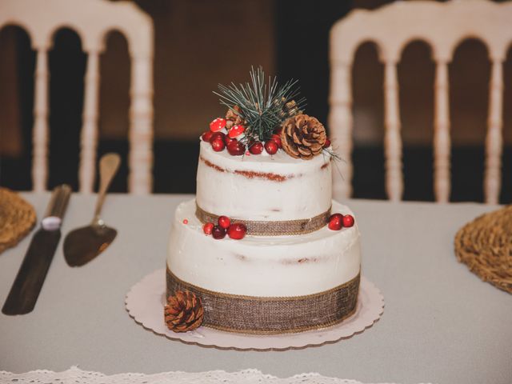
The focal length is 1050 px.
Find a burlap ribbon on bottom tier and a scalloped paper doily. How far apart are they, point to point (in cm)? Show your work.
Burlap ribbon on bottom tier: at (272, 308), depth ~ 109.1 cm
Scalloped paper doily: at (154, 302), depth ~ 116.3 cm
Difference in the image plane ~ 12.9 cm
Depth difference = 116.3 - 109.1 = 7.2 cm
Total distance = sqrt(difference in the image plane**2 + depth difference**2) = sqrt(12.9**2 + 7.2**2) = 14.8 cm
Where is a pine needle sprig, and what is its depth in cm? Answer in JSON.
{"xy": [262, 103], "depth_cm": 110.9}
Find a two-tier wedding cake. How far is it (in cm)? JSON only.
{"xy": [263, 223], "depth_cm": 109.7}
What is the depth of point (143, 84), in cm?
170.1
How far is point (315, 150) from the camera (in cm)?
109.3
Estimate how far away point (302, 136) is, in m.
1.088
